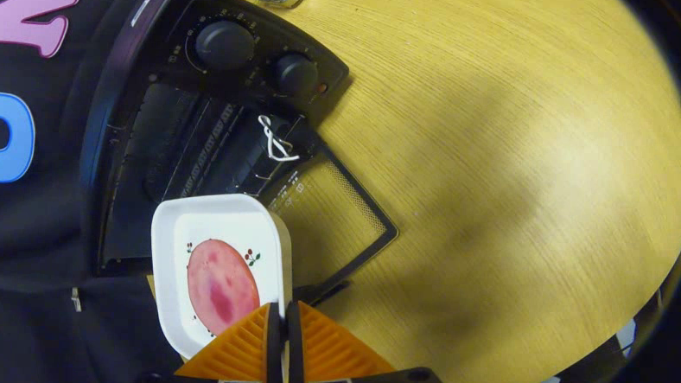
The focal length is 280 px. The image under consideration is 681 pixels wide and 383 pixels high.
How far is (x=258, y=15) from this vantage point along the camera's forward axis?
14.8 cm

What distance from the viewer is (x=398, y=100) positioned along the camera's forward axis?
25.1 centimetres

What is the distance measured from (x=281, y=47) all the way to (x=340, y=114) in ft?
0.39

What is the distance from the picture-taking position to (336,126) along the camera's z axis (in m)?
0.29

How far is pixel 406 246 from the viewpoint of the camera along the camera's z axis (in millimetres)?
246

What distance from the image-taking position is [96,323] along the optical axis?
0.49m

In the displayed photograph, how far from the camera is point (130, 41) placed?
126mm

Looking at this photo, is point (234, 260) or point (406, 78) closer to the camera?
point (234, 260)

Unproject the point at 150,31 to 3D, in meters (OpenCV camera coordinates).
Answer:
(-0.104, -0.109, 0.111)

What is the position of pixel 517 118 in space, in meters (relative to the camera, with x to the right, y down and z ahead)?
(0.147, -0.065, 0.191)

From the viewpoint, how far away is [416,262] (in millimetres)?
240

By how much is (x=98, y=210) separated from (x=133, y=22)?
0.19m

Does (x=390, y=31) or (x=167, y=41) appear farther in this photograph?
(x=390, y=31)

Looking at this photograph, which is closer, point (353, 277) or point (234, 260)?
point (234, 260)

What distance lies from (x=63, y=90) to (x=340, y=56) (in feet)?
2.20

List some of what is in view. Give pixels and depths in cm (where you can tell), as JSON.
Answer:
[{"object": "white square dish", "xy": [211, 242]}, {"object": "wooden table", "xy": [505, 130], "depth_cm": 19.8}, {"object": "black toaster oven", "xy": [211, 120]}]

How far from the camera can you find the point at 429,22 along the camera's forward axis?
22.5 centimetres

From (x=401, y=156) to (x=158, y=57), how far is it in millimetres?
213
